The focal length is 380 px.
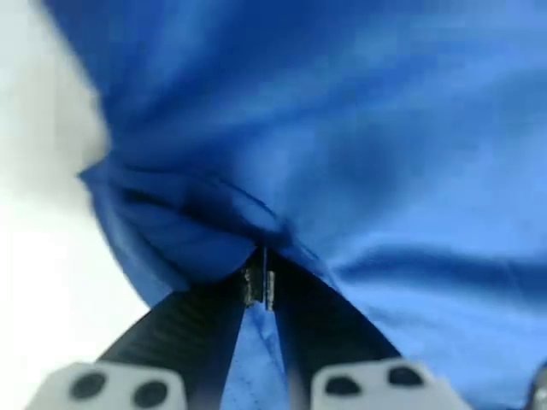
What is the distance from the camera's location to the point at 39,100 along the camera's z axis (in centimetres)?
10.3

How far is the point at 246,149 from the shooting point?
0.107 metres

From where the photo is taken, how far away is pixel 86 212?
0.405 feet

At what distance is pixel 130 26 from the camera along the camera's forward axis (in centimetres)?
8.8

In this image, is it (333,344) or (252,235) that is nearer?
(333,344)

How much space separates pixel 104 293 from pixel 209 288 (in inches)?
2.24

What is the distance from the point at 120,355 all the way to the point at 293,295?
0.046 metres

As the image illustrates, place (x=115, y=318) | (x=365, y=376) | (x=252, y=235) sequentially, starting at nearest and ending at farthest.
(x=365, y=376) → (x=252, y=235) → (x=115, y=318)

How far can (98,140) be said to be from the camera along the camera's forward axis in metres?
0.108

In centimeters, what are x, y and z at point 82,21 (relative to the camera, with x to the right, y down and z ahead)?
(-4.6, -4.2, 8.9)

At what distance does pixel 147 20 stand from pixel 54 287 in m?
0.108

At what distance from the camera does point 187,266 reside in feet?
0.387

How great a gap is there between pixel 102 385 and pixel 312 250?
0.071 meters

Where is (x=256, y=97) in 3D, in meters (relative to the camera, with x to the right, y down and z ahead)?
(-0.007, -0.027, 0.097)

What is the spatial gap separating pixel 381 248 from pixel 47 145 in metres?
0.105

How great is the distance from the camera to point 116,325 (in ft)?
0.509

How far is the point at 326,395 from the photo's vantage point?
0.231 ft

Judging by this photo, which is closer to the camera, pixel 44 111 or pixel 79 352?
pixel 44 111

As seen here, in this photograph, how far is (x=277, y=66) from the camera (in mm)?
92

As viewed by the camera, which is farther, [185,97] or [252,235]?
[252,235]

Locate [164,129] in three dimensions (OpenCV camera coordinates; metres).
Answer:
(-0.032, -0.020, 0.103)

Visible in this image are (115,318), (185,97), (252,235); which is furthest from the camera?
(115,318)

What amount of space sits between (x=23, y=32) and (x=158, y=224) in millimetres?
59
